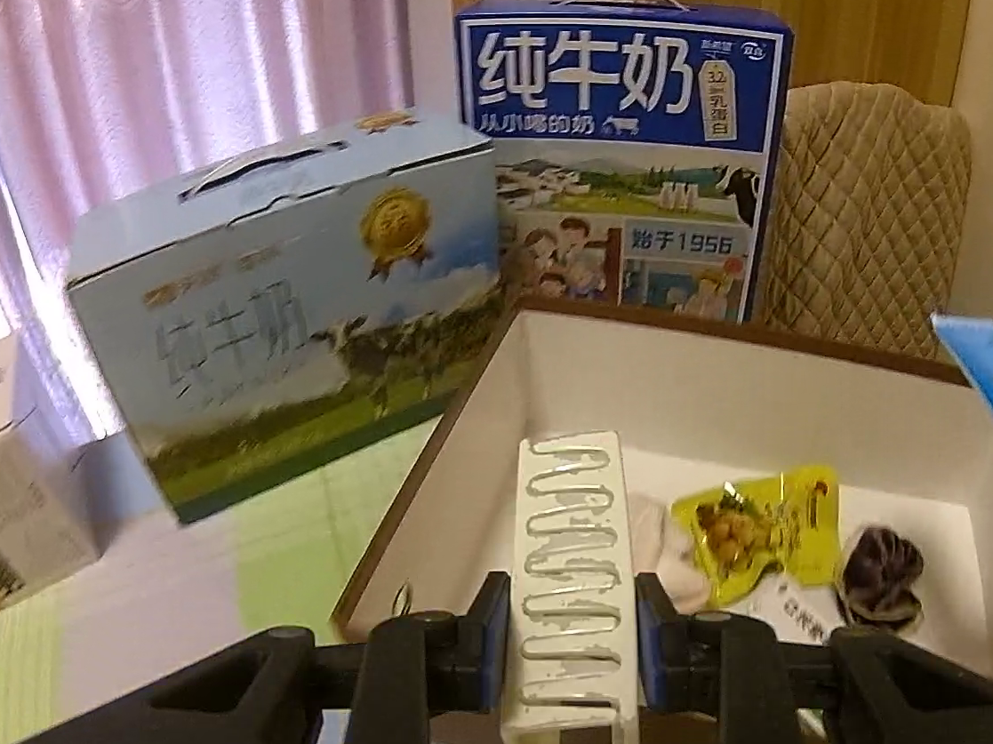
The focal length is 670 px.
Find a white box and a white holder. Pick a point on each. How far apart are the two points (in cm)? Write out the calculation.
White box: at (14, 504), depth ≈ 31.5 cm
White holder: at (572, 648), depth ≈ 12.5 cm
Gap across the image ≈ 36.6 cm
Depth gap = 31.5 - 12.5 = 19.0 cm
Distance = sqrt(gap across the image^2 + depth gap^2) = sqrt(36.6^2 + 19.0^2) = 41.2 cm
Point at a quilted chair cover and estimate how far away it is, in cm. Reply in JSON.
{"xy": [873, 167], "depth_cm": 63.8}
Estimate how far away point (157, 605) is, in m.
0.364
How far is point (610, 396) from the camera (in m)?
0.448
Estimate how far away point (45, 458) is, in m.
0.342
